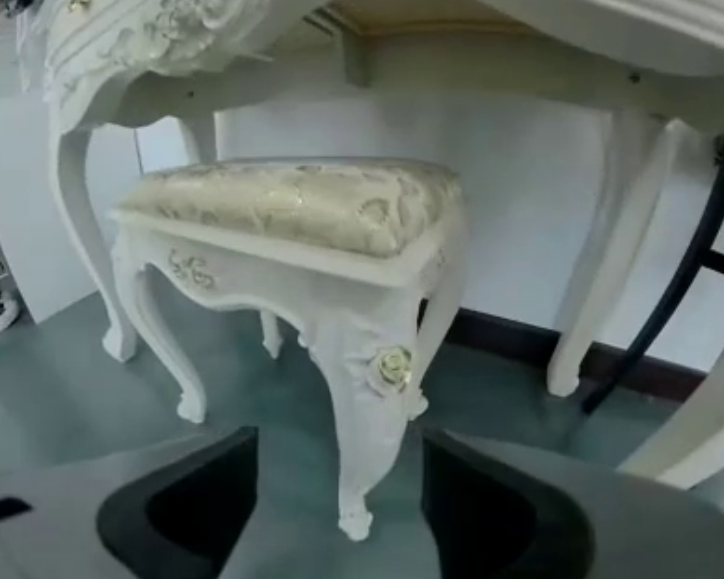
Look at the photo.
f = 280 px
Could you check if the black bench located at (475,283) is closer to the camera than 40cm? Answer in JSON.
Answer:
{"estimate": null}
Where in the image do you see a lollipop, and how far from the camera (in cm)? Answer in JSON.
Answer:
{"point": null, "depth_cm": null}
distance camera the spot at (92,326)
Report lengths in cm. Answer in JSON.
Answer:
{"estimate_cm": 63}
At which pixel can you see the white bench, and how far away, in cm? Answer in JSON.
Answer:
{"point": [306, 209], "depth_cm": 15}
